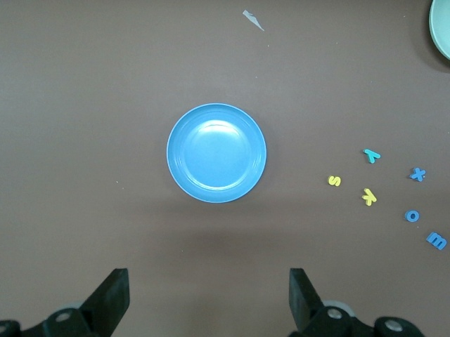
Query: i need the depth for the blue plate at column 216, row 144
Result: 55.4 centimetres
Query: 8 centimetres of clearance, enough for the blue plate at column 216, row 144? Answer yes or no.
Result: No
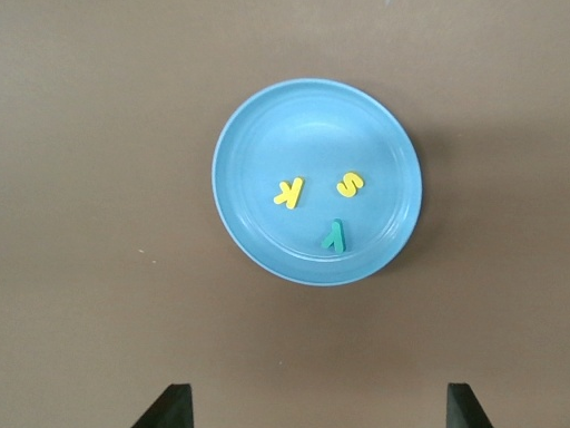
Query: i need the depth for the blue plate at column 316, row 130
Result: 39.7 centimetres
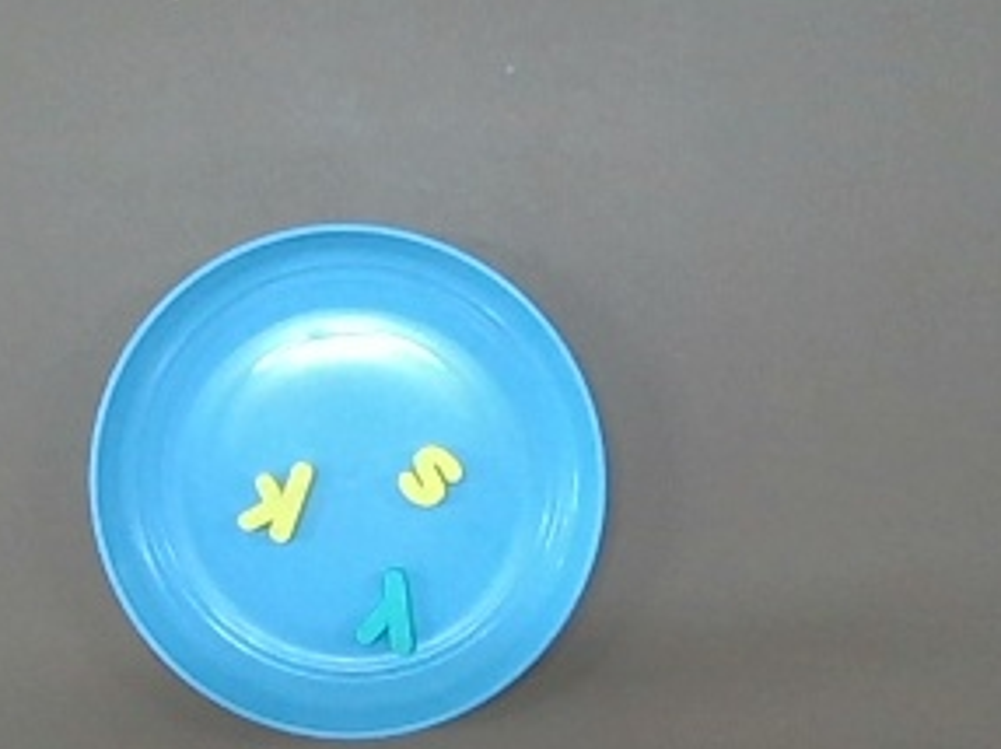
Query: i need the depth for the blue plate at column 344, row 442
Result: 53.4 centimetres
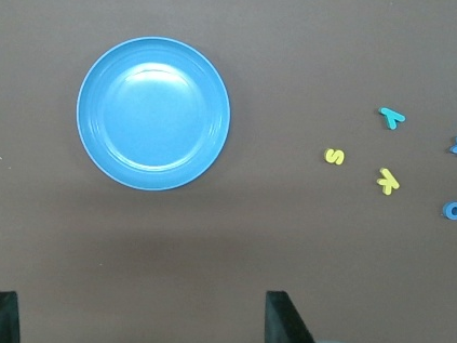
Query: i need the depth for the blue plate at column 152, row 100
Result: 55.4 centimetres
